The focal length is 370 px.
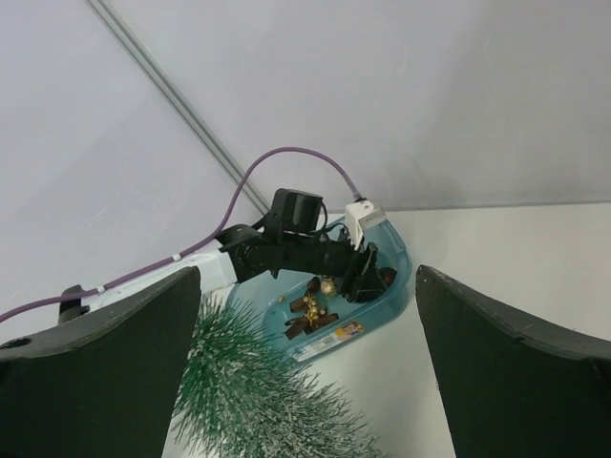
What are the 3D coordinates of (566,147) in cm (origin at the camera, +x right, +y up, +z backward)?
(38.5, 12.6, -55.3)

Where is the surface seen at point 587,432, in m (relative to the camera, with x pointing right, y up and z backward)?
(0.045, -0.033, -0.061)

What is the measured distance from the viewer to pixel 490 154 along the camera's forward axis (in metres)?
0.624

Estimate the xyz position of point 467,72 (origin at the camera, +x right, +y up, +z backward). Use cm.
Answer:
(23.0, 23.2, -54.0)

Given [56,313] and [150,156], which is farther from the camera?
[150,156]

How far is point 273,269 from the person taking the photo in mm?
532

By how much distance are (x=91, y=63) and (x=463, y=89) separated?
75.6cm

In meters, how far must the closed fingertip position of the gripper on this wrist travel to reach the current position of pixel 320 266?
0.422

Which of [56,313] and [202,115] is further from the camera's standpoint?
[202,115]

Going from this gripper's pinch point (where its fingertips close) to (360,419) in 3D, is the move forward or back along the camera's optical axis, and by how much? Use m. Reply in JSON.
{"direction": "forward", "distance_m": 0.379}

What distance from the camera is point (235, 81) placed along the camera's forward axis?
78.4 centimetres

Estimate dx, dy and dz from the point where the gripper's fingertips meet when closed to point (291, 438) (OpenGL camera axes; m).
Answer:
(-0.011, -0.124, -0.102)

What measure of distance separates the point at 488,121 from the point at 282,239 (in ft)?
1.222

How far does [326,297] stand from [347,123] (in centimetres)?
34.1

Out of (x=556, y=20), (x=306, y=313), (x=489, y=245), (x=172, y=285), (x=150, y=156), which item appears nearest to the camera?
(x=172, y=285)

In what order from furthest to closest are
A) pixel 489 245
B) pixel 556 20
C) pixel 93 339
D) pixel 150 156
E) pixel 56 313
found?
1. pixel 150 156
2. pixel 56 313
3. pixel 489 245
4. pixel 556 20
5. pixel 93 339

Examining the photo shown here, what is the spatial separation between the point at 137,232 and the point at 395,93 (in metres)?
0.645

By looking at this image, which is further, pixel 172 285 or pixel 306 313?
pixel 306 313

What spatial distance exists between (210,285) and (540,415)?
1.500ft

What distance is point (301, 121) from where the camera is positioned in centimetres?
78.1

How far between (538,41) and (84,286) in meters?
0.918

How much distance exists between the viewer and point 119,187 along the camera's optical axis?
2.761 feet

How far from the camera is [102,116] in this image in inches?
32.00

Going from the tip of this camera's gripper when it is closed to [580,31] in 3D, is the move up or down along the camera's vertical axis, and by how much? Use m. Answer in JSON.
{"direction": "up", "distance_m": 0.255}

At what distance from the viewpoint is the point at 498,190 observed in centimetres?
67.1

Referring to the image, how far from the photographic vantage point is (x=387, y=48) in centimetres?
57.2

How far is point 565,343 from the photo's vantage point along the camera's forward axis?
0.072 meters
